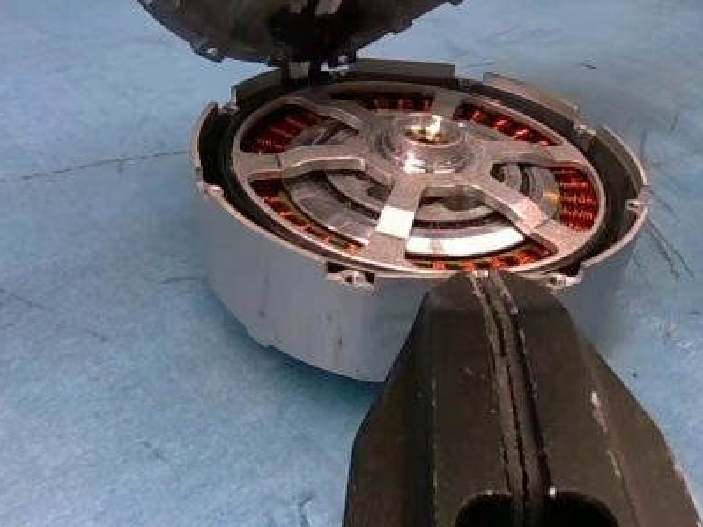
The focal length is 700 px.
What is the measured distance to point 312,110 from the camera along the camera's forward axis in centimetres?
16.4

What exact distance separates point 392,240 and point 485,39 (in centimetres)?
20.6

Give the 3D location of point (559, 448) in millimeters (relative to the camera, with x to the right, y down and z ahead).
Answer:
(19, 17, 63)

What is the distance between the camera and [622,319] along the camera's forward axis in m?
0.159

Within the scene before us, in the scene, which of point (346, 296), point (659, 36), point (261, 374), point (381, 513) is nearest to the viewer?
point (381, 513)

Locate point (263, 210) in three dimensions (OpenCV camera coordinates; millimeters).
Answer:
(-16, -10, 132)

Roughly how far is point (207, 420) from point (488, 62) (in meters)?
0.205

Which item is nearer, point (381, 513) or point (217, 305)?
point (381, 513)

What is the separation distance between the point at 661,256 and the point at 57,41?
22.2cm

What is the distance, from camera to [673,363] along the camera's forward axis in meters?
0.148

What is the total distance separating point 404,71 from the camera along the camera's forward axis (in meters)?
0.179

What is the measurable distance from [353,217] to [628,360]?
69 millimetres

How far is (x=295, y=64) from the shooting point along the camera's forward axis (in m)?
0.168

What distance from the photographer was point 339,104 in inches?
6.43

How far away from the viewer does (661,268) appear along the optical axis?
176mm

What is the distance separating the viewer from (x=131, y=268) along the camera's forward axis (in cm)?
16.3

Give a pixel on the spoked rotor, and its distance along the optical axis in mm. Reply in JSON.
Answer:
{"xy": [421, 178], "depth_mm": 140}

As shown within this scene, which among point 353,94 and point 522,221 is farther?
point 353,94
